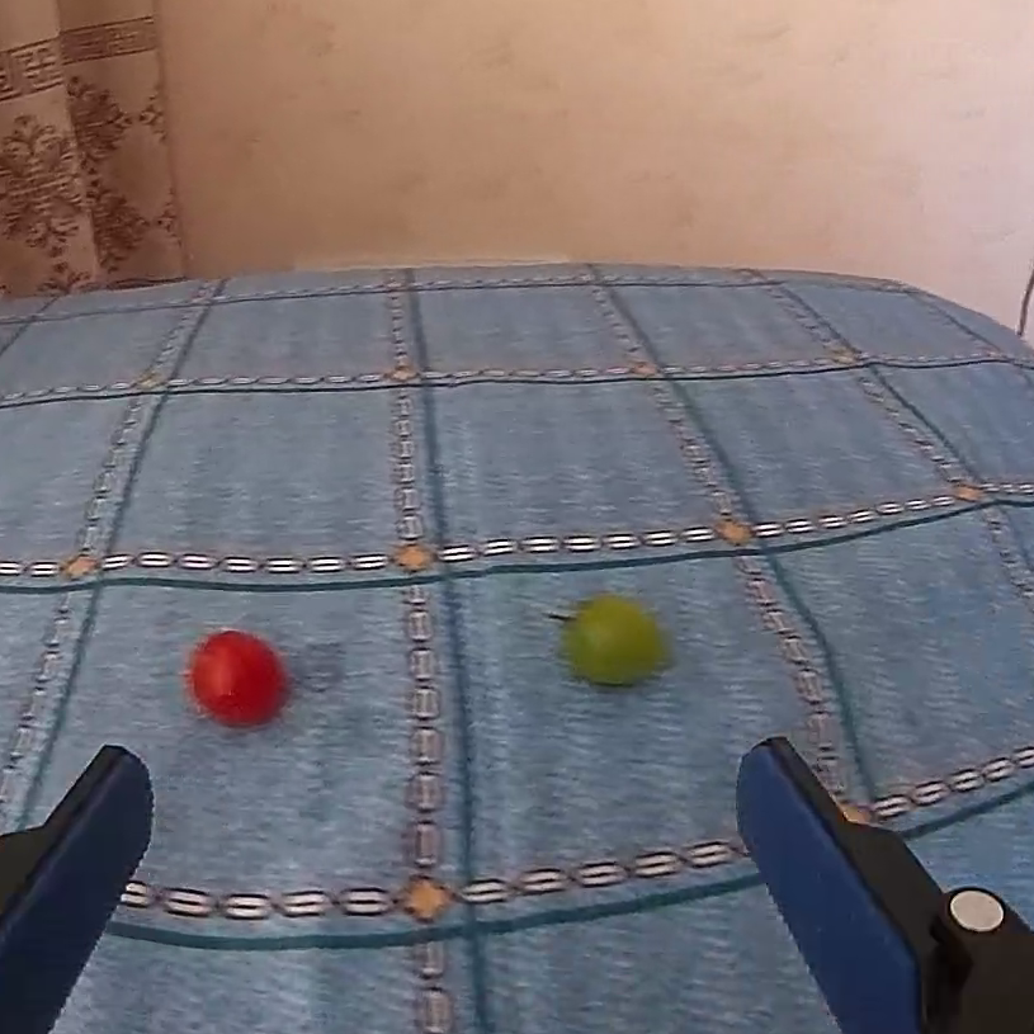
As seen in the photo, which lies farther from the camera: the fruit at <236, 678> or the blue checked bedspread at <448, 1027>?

the fruit

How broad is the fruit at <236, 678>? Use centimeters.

3.0 centimeters

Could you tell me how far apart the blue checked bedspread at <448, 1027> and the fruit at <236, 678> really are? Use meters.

0.113 meters

